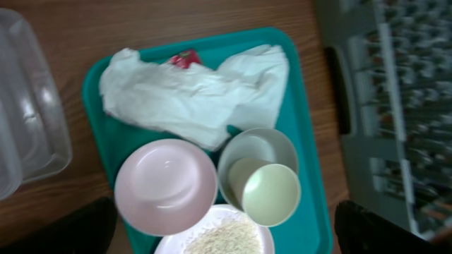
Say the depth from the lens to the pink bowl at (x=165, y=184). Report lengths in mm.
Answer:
~316 mm
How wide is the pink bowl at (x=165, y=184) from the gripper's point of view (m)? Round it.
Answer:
~0.12 m
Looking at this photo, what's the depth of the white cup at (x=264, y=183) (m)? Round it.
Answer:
~0.30 m
